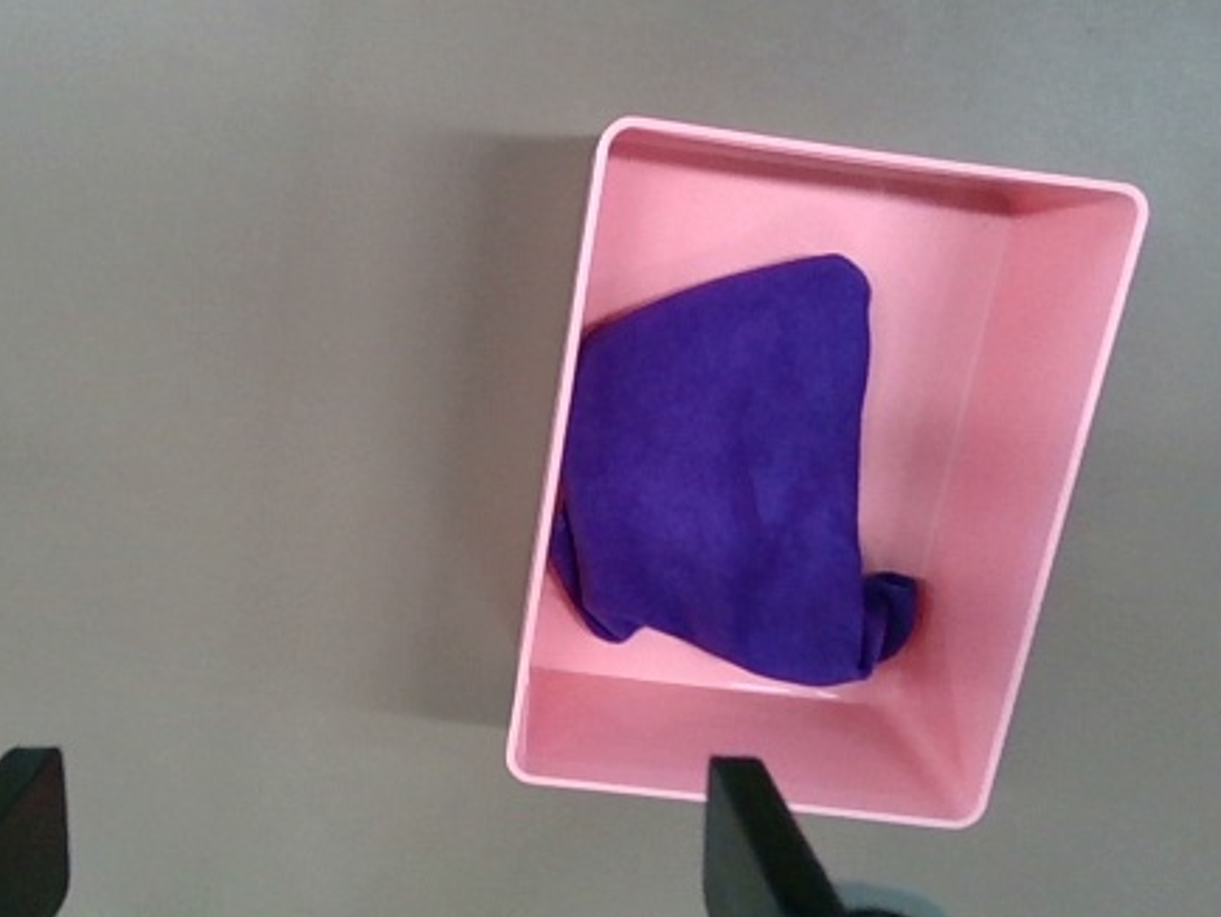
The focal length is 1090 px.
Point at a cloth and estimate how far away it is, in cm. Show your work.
Location: (732, 476)
Edges: (687, 287), (751, 673)
Size in the image = sqrt((751 - 687)^2 + (673 - 287)^2) = 391 px
Physical size: about 21.0 cm
Depth = focal length * physical size / size in the image = 1090 * 21.0 / 391 = 58.5 cm
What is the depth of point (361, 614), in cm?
62.1
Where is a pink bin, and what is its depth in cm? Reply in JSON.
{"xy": [1036, 465], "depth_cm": 52.0}
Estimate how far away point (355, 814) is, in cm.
65.2
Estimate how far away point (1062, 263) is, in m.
0.52
